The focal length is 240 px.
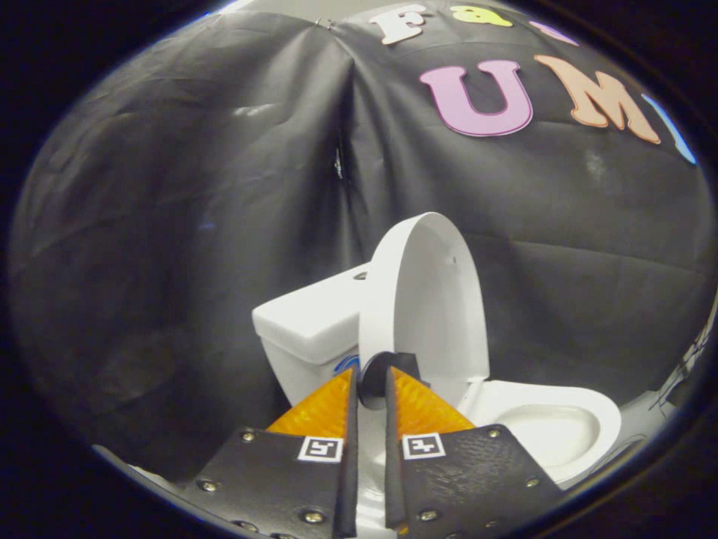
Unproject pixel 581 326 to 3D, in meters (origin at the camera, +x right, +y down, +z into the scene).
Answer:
(0.627, 0.176, 0.461)

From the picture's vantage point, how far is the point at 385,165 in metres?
0.719

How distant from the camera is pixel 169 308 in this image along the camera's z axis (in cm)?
39.1

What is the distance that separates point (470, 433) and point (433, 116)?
88.0cm

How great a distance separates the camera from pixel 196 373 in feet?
1.362

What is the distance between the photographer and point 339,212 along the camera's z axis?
70.3cm

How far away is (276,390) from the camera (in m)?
0.533

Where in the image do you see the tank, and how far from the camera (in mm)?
[310, 321], 220 mm

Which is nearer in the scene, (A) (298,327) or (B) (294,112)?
(A) (298,327)

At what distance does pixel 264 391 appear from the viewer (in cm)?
51.3

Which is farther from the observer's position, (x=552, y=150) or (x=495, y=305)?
(x=495, y=305)

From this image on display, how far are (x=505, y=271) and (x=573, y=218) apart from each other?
0.274 metres

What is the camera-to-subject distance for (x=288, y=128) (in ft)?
1.725

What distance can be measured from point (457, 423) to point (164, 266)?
542mm

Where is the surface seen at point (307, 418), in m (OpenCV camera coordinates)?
(-0.024, 0.073, 0.086)

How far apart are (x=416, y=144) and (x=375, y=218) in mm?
334

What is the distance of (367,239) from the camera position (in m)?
0.749

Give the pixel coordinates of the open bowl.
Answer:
(553, 431)

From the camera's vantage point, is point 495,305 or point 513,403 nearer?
point 513,403
